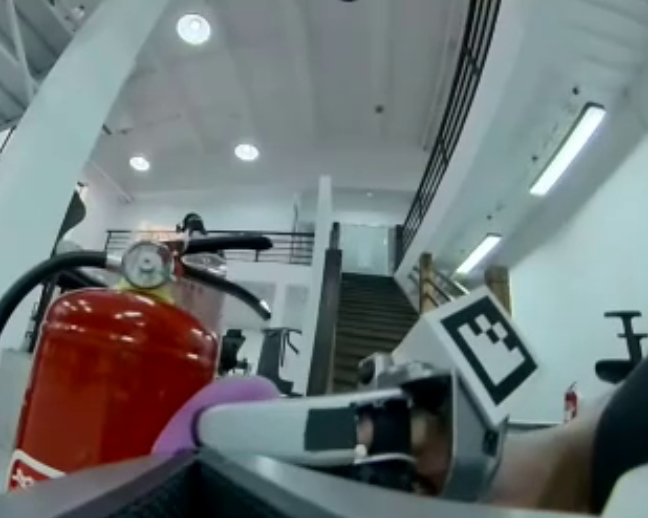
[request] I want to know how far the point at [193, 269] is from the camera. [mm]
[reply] 223 mm
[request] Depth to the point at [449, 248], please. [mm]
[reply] 4990 mm
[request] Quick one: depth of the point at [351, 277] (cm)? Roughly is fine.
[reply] 651 cm
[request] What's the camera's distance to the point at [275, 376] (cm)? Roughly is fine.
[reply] 437 cm
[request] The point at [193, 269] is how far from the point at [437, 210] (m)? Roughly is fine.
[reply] 4.60 m
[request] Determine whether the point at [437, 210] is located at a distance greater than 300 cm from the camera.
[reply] yes
